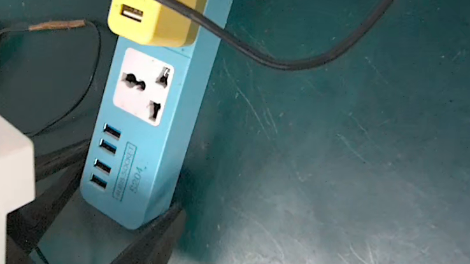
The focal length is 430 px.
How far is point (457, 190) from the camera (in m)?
0.207
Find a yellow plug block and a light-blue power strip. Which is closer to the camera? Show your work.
Yellow plug block: pixel (146, 22), depth ≈ 20.3 cm
Light-blue power strip: pixel (130, 176), depth ≈ 24.8 cm
Comparison: 20.3 < 24.8
Answer: yellow plug block
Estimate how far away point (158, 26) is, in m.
0.203
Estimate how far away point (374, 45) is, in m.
0.222
